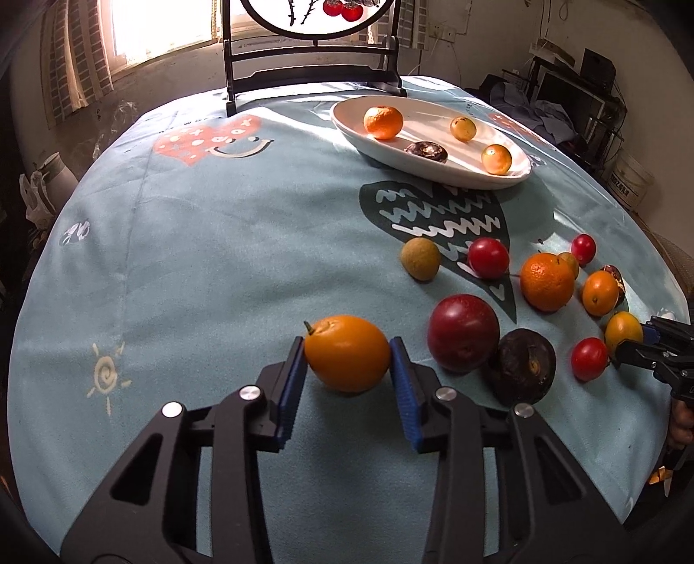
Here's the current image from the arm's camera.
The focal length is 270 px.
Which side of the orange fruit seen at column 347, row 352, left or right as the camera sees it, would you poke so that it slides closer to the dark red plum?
left
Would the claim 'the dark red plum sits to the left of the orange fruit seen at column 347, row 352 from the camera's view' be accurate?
no
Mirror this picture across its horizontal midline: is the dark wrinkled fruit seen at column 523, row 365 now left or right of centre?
right
